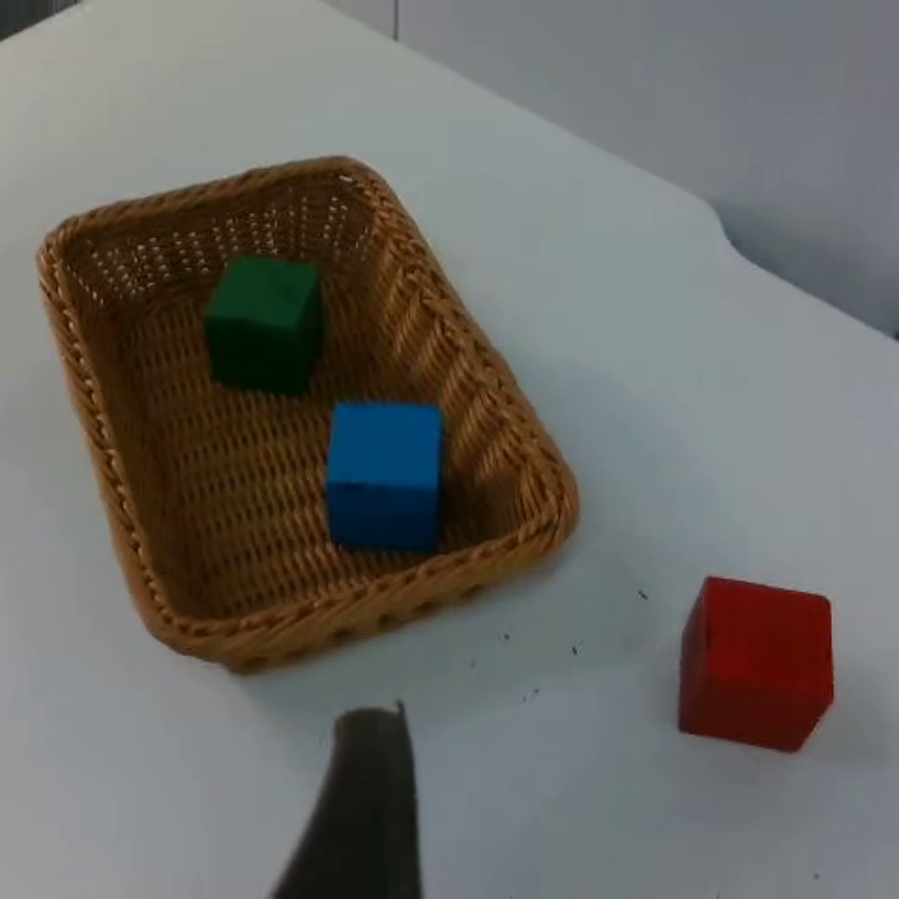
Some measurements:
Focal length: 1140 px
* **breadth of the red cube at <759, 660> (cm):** 6.1
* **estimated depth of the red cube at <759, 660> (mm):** 453
